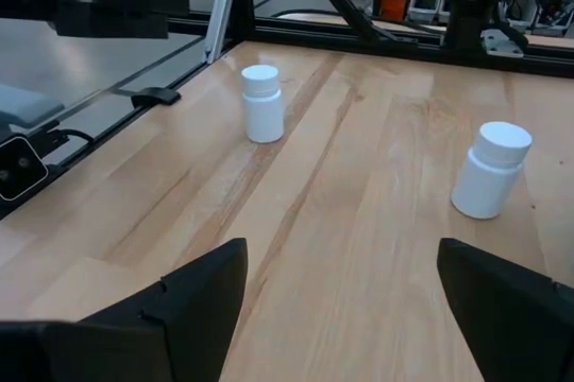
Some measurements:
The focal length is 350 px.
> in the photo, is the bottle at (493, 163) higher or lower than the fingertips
In the photo, the bottle at (493, 163) appears higher than the fingertips.
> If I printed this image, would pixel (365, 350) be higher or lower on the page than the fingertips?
In the image, pixel (365, 350) appears lower than the fingertips.
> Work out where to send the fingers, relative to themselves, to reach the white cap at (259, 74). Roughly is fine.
It's 2 inches to the left, 2 inches up and 10 inches forward.
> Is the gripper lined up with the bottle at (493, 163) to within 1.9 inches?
no
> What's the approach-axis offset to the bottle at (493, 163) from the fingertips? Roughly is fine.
6 inches from the fingertips.
